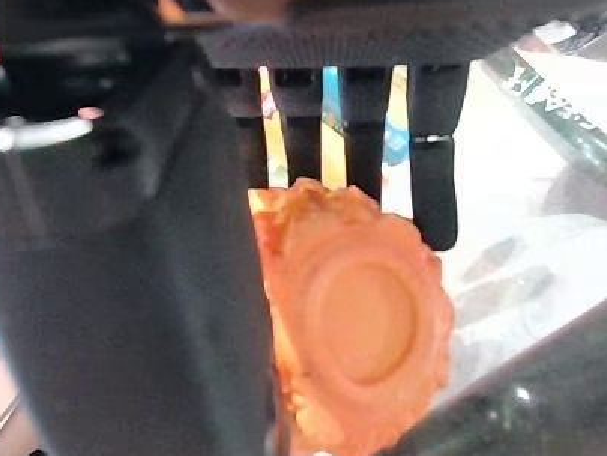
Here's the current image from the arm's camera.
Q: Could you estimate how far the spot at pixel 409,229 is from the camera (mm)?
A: It's about 134 millimetres away.
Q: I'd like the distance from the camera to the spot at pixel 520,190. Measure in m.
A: About 0.346 metres from the camera.
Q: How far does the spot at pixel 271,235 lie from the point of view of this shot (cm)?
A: The spot at pixel 271,235 sits about 12.0 centimetres away.
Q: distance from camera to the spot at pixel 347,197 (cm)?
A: It's about 13.0 centimetres away.
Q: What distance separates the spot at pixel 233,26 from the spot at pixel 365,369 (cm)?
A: That's roughly 9.4 centimetres.
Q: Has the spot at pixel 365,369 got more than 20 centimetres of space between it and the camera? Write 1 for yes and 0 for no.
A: 0
